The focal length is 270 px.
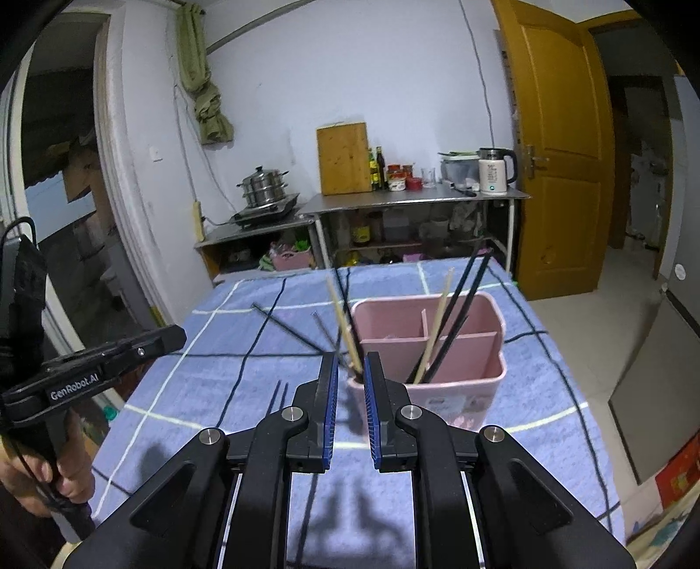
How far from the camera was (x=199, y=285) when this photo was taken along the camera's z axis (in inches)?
55.31

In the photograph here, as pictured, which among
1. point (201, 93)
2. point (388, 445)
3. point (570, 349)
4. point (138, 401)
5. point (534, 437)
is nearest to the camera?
point (388, 445)

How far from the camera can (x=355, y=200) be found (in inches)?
52.63

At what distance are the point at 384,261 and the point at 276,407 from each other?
1461 mm

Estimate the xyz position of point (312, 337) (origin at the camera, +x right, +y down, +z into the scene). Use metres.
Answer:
(-0.062, 0.075, 0.466)

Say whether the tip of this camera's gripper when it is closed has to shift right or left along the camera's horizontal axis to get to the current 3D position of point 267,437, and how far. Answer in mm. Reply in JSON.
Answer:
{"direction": "left", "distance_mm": 24}

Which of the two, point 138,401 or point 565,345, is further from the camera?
point 565,345

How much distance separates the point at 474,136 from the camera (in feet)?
4.340

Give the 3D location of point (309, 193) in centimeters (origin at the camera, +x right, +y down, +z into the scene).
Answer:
(-24.7, -65.1, 164.7)

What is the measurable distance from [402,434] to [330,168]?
1.654 m

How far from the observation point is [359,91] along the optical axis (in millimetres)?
1283

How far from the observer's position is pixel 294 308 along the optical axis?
1.847 feet

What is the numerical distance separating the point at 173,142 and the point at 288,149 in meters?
0.738

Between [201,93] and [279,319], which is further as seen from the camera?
[201,93]

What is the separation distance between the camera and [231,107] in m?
1.347

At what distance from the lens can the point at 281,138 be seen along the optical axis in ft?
4.830

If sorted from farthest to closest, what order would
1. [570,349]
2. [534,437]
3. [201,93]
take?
[201,93] > [570,349] > [534,437]

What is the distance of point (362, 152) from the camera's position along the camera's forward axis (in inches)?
55.80

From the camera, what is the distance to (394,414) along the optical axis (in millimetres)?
81

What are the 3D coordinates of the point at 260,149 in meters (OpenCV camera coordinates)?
(-0.567, -0.944, 1.508)

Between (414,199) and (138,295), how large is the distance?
1.951 meters

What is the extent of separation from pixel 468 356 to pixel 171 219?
1.463 metres

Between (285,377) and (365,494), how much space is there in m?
0.221

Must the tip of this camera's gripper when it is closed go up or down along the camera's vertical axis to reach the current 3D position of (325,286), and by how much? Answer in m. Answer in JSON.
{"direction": "up", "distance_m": 0.054}

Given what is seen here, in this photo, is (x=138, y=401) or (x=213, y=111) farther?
(x=213, y=111)

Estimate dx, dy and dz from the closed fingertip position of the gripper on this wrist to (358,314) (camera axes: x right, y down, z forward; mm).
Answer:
(10, -16, 157)

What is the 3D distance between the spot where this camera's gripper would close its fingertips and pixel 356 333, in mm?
127
